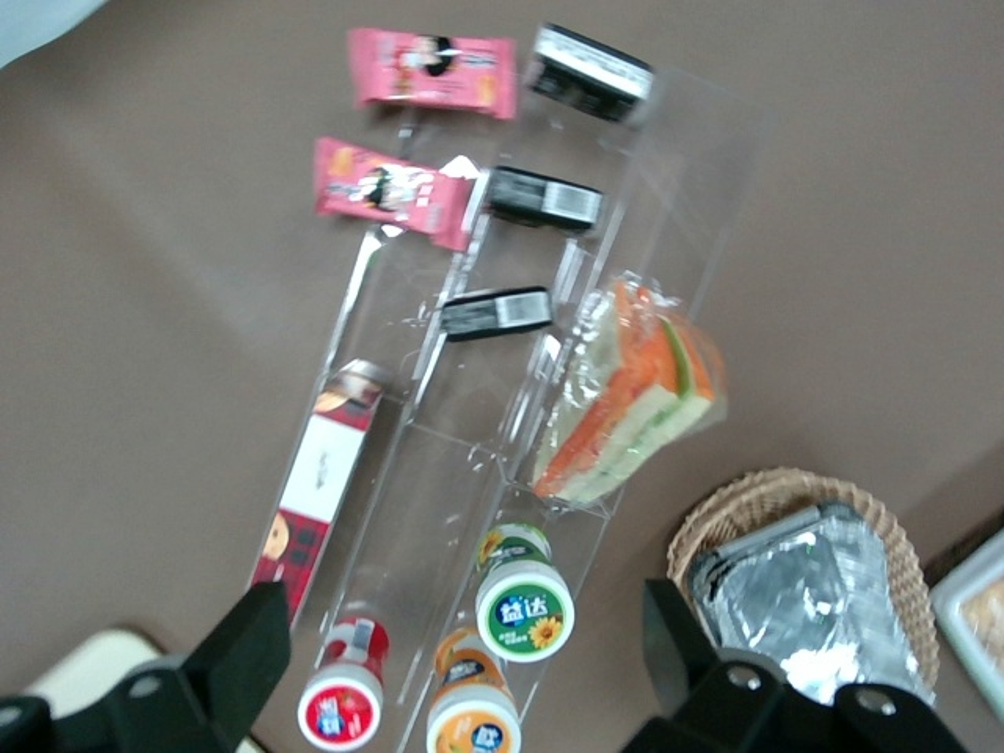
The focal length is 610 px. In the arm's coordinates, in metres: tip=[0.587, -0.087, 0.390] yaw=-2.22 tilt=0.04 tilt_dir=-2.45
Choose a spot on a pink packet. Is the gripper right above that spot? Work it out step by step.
Pink packet: pixel (399, 66)
Where the gripper would land: (481, 376)
Offset right in the image ≈ -0.055 m
Offset up in the image ≈ 0.243 m
Image right, in the arm's axes = (cos(yaw), sin(yaw)) = (cos(-2.22), sin(-2.22)) = (-0.605, -0.797)
Image up, in the arm's axes = (-sin(yaw), cos(yaw)) = (0.797, -0.605)
Move = offset right × image right + offset up × image up = -0.055 × (-0.605, -0.797) + 0.243 × (0.797, -0.605) = (0.227, -0.103) m
Target = tip + move = (0.587, -0.087) + (0.227, -0.103) = (0.814, -0.190) m
Length of the move = √(0.227² + (-0.103)²) = 0.249 m
Lined up (within 0.02 m)? 0.249 ≥ 0.02, so no
